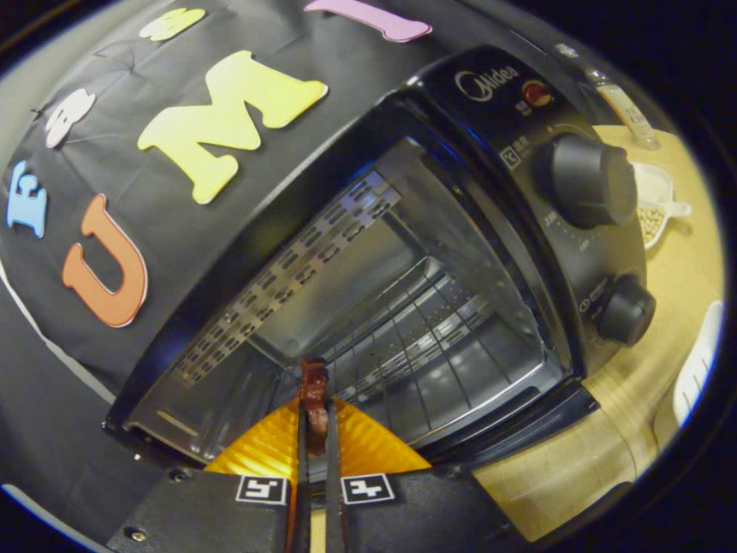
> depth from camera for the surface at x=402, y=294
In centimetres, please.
~28.4 centimetres
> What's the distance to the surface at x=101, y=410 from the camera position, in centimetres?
~39.8 centimetres
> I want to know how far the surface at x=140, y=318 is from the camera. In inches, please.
~17.5 inches
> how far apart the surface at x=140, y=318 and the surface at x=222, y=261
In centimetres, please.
~58.9 centimetres
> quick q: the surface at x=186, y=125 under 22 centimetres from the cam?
No
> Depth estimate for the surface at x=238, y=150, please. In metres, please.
~0.413 metres
